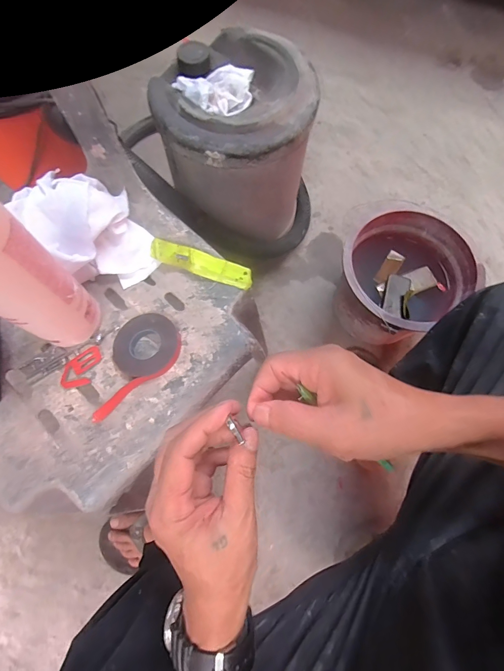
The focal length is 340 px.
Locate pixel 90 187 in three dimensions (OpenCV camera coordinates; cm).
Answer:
(-20.4, -18.8, 43.1)

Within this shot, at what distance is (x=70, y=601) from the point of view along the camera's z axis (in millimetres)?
652

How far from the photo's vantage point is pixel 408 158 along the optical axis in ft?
3.31

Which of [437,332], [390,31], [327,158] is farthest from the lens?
[390,31]

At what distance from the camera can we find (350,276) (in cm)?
65.1

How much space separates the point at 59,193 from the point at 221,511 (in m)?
0.41

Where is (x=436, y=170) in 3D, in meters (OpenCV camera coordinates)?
(0.541, -0.485, 1.002)

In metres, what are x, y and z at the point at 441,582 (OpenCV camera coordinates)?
(0.166, 0.217, 0.299)

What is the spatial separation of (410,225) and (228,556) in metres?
0.73

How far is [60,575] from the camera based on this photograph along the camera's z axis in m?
0.66

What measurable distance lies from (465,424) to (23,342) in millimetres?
491

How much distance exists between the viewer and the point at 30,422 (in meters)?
0.39

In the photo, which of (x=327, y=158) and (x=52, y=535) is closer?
(x=52, y=535)

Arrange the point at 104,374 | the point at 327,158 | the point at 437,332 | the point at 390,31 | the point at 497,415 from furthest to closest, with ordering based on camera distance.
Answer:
1. the point at 390,31
2. the point at 327,158
3. the point at 437,332
4. the point at 104,374
5. the point at 497,415

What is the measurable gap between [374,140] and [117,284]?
928 mm

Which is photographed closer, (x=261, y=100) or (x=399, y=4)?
(x=261, y=100)

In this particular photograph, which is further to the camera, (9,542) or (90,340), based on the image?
(9,542)

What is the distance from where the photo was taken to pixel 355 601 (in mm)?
358

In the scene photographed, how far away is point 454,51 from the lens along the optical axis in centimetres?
114.2

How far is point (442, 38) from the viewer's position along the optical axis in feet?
3.79

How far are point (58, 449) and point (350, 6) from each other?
5.995 ft

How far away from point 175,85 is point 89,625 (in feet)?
2.58

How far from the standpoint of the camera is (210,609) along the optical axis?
0.748ft
